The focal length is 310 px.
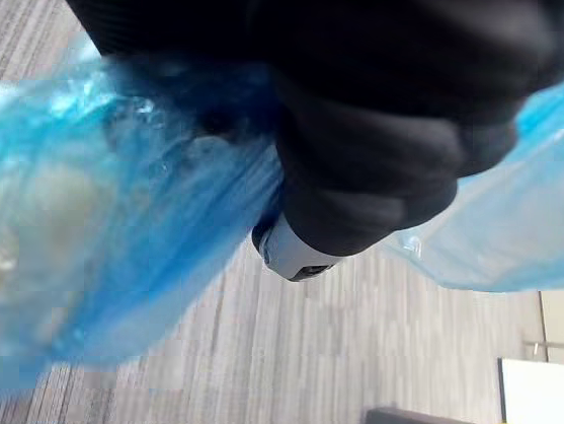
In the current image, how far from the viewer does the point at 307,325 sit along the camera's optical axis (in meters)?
0.98

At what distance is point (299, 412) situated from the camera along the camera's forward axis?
0.91 meters

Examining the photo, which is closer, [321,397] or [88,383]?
[88,383]

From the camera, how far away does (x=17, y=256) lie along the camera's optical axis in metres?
0.11

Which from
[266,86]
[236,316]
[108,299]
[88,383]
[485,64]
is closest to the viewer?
[485,64]

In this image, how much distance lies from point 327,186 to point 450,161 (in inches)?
1.06

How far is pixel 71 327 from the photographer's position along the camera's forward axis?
0.394 feet

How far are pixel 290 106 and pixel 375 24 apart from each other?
24 millimetres

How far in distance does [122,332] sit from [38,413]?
1.708ft

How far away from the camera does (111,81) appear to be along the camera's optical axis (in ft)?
0.27

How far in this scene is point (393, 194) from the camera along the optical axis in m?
0.07

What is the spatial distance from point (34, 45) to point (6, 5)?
0.07 meters

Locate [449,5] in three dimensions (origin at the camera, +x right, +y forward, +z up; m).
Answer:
(0.023, 0.042, 0.028)

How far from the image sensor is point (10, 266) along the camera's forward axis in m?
0.12

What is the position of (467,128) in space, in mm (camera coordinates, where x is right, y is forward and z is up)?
(36, 60, 16)

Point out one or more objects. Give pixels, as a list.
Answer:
- blue bag (76, 230)

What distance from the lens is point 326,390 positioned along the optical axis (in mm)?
1015

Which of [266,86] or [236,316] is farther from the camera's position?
[236,316]
